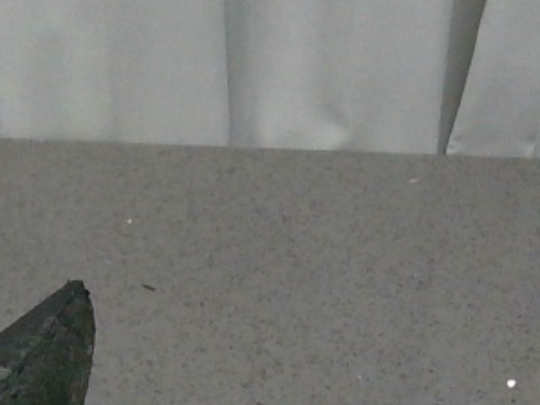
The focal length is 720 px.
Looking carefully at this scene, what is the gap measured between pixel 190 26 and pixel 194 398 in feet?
0.998

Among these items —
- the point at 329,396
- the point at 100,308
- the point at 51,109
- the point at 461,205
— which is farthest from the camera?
the point at 51,109

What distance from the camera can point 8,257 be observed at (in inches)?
21.14

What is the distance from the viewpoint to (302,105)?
2.089ft

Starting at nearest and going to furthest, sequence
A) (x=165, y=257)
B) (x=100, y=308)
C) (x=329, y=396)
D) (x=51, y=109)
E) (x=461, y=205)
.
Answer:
(x=329, y=396)
(x=100, y=308)
(x=165, y=257)
(x=461, y=205)
(x=51, y=109)

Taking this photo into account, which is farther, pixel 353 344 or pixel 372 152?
pixel 372 152

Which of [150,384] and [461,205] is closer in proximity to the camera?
[150,384]

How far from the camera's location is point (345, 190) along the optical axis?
23.86 inches

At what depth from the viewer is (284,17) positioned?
0.592m

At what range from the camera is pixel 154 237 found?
0.555 metres

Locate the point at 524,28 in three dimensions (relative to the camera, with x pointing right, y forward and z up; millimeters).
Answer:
(208, 571, 143)

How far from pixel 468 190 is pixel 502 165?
5.7 cm

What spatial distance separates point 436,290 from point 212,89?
0.258 m

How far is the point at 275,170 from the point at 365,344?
20.8 centimetres

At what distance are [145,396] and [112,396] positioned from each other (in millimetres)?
19

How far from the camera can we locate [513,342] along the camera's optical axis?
0.471 m

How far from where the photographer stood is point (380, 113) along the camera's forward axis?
0.629 meters

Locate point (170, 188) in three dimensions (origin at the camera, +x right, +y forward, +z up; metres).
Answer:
(-0.081, 0.605, 0.012)

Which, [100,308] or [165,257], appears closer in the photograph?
[100,308]

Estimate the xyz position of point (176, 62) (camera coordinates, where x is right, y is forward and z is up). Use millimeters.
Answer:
(-78, 611, 118)

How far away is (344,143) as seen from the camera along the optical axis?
0.651 metres

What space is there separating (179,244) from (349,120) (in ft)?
0.639

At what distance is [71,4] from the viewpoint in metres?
0.589
